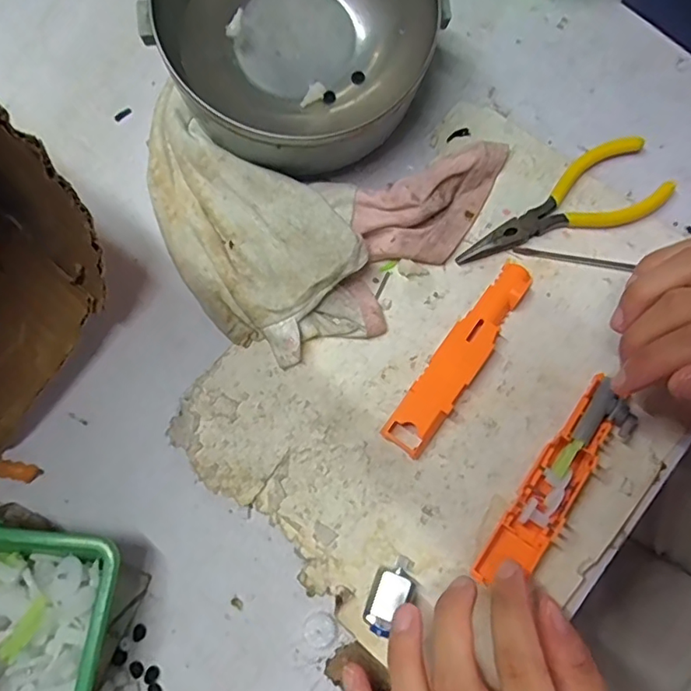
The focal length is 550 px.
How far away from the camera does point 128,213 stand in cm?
32.7

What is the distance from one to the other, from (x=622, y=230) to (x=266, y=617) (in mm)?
280

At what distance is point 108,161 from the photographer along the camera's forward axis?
337 millimetres

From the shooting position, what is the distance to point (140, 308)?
31.2cm

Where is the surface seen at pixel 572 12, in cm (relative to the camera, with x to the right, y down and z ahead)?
(14.4, -21.0, 34.7)

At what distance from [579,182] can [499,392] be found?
0.135 metres

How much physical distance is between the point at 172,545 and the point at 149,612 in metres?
0.032

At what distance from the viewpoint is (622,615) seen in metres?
0.376

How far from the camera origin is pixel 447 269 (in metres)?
0.311

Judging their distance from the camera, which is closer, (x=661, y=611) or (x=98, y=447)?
(x=98, y=447)

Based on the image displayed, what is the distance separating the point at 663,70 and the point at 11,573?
17.62 inches

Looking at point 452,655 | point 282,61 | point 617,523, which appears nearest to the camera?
point 452,655

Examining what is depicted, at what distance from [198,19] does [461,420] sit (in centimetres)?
25.5

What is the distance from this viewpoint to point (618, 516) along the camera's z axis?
0.269 meters

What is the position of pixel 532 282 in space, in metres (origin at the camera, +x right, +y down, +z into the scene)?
(0.104, -0.035, 0.306)

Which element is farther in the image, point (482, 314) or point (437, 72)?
point (437, 72)

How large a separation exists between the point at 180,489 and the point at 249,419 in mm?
49

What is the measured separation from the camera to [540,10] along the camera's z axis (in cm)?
35.2

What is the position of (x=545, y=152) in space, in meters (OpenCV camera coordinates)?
(0.119, -0.114, 0.326)

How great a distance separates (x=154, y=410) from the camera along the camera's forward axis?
296 mm

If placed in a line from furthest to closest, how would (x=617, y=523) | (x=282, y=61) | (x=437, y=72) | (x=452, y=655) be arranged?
1. (x=437, y=72)
2. (x=282, y=61)
3. (x=617, y=523)
4. (x=452, y=655)

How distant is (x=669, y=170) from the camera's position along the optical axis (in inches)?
12.63

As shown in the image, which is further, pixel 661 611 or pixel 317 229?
pixel 661 611
